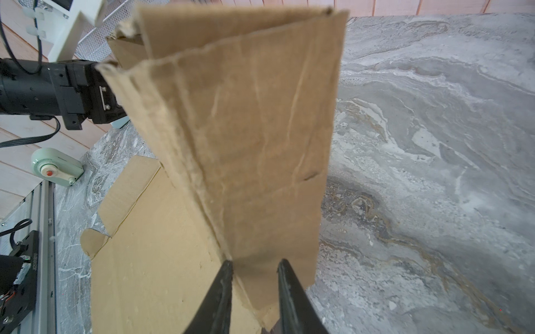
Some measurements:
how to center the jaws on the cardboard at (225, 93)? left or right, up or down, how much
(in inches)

0.3 inches to the left and 3.2 inches up.

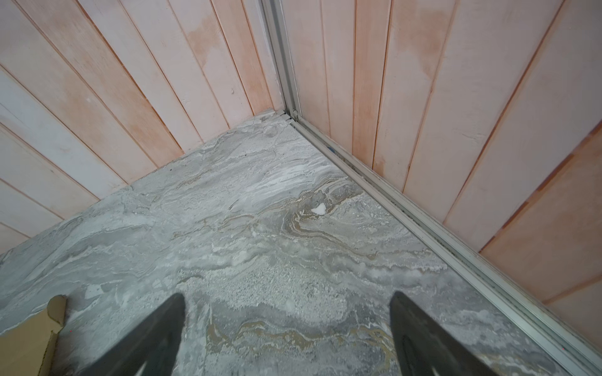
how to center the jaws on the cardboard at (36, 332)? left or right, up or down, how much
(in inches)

13.1 inches to the left and 8.1 inches down.

